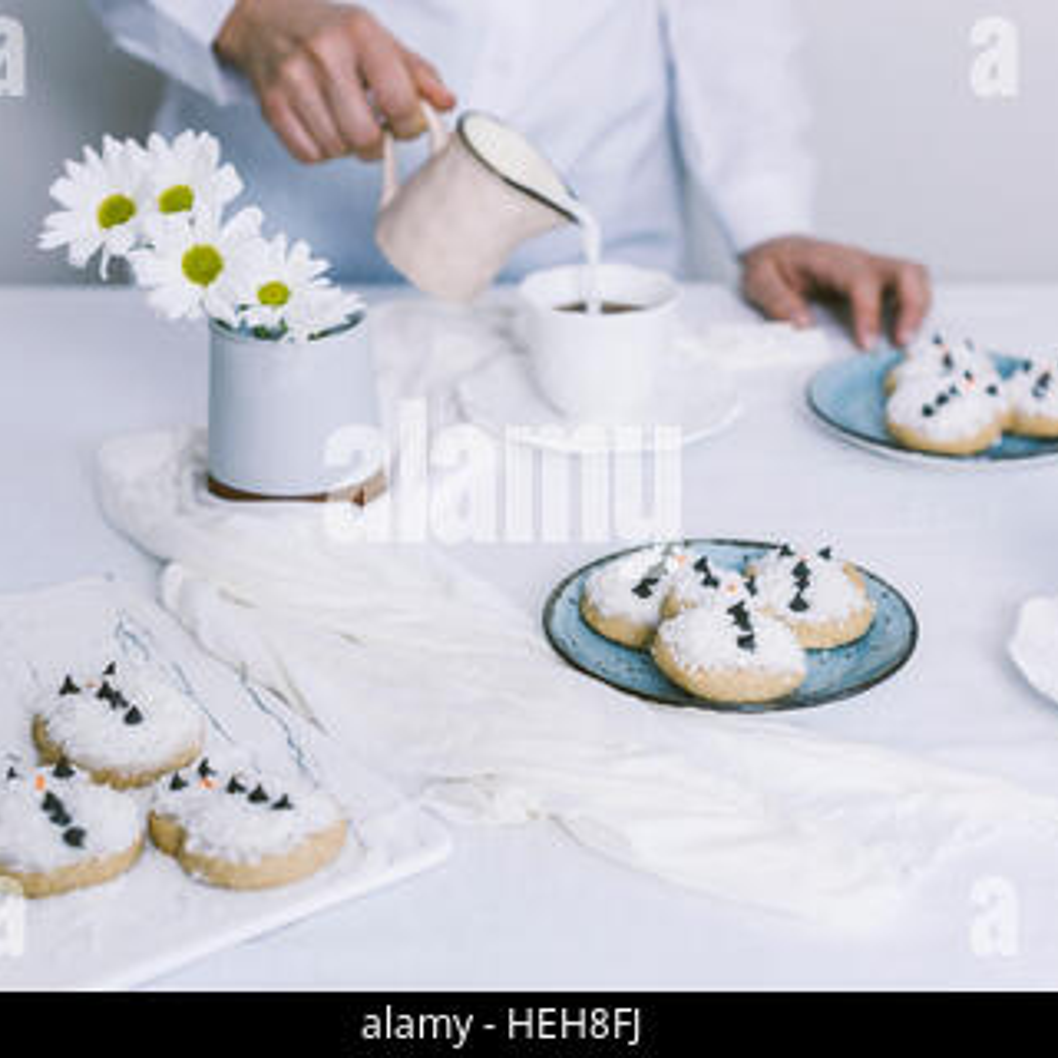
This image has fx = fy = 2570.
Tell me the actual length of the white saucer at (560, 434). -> 0.17 metres
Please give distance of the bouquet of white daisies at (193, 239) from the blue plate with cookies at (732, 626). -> 0.35 metres
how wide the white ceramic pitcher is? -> 0.10 metres
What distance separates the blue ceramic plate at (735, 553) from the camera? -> 1.34 metres
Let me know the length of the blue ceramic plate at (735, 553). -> 0.18 metres
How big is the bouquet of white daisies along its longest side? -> 0.17 metres
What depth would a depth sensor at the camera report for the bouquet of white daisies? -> 1.33 metres
